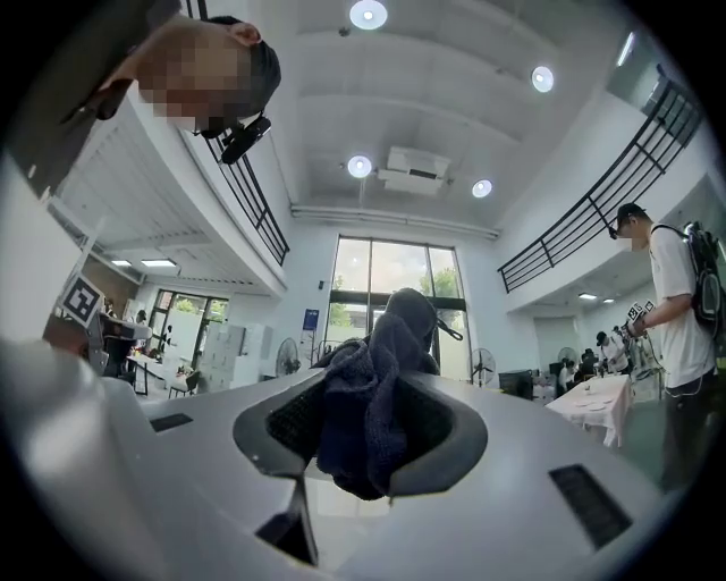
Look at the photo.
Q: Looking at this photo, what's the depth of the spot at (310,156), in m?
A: 3.81
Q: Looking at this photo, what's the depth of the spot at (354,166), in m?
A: 3.31
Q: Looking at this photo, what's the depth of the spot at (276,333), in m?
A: 3.33
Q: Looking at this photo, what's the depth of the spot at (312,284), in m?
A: 3.88
